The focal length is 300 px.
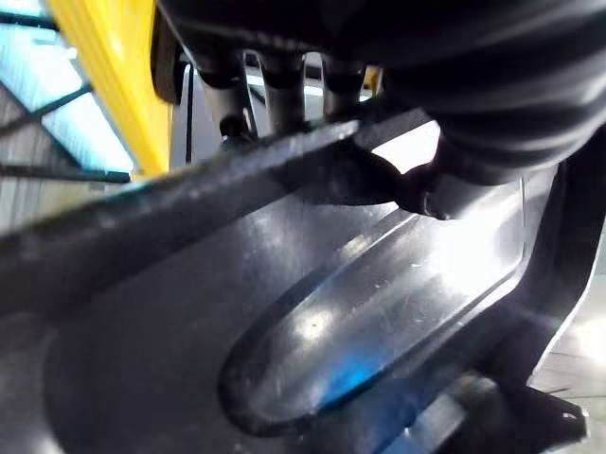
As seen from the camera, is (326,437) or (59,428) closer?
(59,428)

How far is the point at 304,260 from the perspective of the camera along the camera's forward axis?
4.30 inches

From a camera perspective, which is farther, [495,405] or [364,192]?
[495,405]

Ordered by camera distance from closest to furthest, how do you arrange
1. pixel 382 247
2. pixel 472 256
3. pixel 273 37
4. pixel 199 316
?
pixel 273 37, pixel 199 316, pixel 382 247, pixel 472 256

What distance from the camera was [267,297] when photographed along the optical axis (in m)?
0.104

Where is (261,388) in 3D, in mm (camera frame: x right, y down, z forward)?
(-20, 60, 121)

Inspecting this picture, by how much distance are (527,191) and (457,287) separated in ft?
0.257

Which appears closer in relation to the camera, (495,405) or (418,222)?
(418,222)

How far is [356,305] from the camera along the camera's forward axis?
5.43 inches

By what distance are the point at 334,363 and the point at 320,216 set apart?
0.259 feet

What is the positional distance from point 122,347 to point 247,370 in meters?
0.046

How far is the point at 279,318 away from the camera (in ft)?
0.368

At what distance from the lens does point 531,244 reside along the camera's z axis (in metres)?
0.223

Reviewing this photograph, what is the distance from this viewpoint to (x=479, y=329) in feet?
0.715

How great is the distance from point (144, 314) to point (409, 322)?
13.5 cm

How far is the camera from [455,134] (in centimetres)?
6.4

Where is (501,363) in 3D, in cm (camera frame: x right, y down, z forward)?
(15.9, 10.1, 24.5)

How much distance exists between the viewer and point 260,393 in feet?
0.399

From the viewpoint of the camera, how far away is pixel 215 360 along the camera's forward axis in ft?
0.329

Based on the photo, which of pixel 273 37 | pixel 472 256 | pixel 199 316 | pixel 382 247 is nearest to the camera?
pixel 273 37

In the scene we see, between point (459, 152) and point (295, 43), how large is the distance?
0.045m

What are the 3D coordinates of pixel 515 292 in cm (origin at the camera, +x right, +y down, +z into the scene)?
(16.4, 4.0, 23.6)
